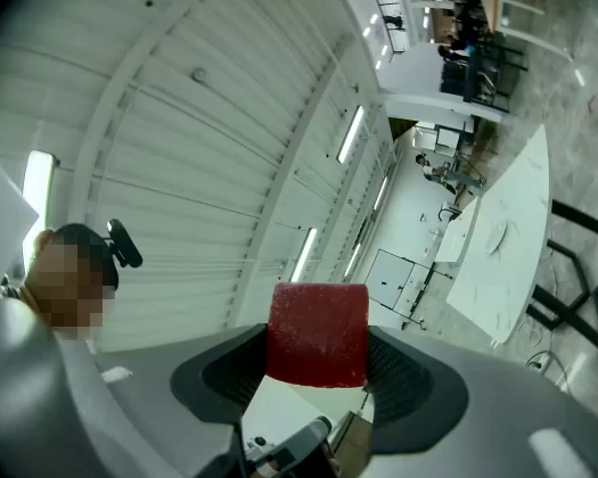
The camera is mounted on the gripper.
### Find the difference in distance from the camera, the spot at pixel 336,113 versus the spot at pixel 177,307. Report lengths in meters.
0.90 m

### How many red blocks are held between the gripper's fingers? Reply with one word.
One

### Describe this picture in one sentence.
A tilted wide-angle view from a gripper holding a red block in a large white workshop-like room, with tables, bright ceiling lights and a few people around.

### How far into the scene is the point at pixel 318,334, counting from the camera in meters?
0.09 m

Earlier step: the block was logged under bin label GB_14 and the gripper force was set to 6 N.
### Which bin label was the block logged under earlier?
The block was logged under bin label GB_14.

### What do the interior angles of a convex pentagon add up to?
540 degrees

### What distance separates the spot at pixel 414,228 from the camera in meters?
4.81 m

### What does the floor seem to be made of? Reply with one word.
Concrete

### Along the viewing direction, how far away is the spot at pixel 182,184 in meters?
1.51 m

